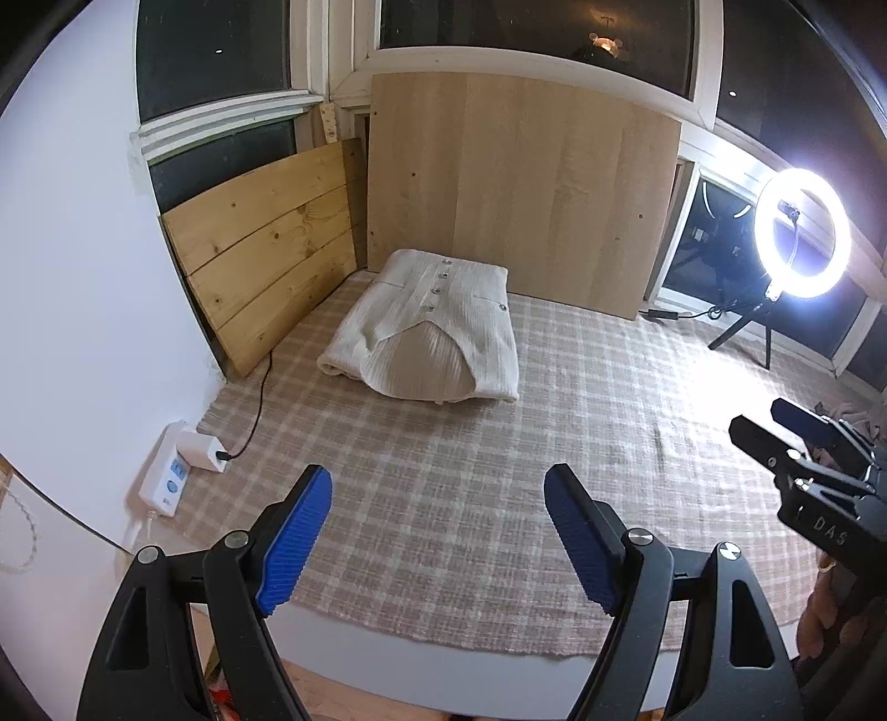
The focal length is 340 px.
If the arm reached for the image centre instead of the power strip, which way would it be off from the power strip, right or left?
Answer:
right
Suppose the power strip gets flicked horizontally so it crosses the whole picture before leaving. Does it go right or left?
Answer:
right
